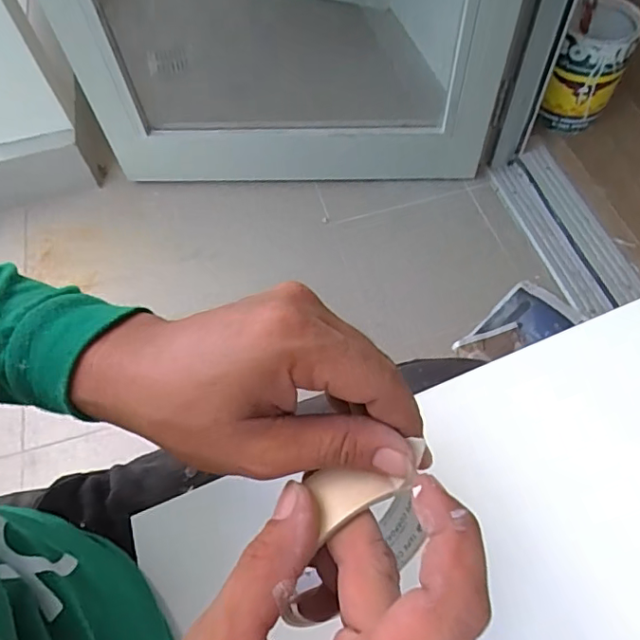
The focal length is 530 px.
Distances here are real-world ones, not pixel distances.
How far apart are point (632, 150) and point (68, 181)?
1.171 metres

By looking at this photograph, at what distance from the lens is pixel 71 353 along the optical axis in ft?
0.780

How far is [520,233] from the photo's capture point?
104.1 cm

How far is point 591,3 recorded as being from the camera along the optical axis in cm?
86.7

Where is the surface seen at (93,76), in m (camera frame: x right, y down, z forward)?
(-0.433, -0.466, 1.016)

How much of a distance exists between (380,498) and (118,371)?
0.405ft

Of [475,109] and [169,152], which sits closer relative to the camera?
[475,109]

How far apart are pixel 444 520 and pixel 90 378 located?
157 mm

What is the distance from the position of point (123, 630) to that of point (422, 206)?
36.55 inches

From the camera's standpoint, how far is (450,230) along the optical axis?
1060mm

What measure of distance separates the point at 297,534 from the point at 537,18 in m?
0.870

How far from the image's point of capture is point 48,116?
3.442 ft

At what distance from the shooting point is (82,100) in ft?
3.443

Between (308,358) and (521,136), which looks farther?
(521,136)

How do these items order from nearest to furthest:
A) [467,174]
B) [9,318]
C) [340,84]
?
[9,318] → [467,174] → [340,84]

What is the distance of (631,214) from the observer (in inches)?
39.04

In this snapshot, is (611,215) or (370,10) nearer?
(611,215)

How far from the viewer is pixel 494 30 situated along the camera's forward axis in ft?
2.646

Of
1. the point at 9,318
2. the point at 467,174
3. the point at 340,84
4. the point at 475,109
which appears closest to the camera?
the point at 9,318

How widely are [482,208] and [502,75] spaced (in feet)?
0.850

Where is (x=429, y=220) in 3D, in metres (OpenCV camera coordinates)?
(0.222, -0.201, 1.066)

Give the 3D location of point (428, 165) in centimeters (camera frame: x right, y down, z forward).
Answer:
(21.6, -30.9, 105.0)

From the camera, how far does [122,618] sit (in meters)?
0.299
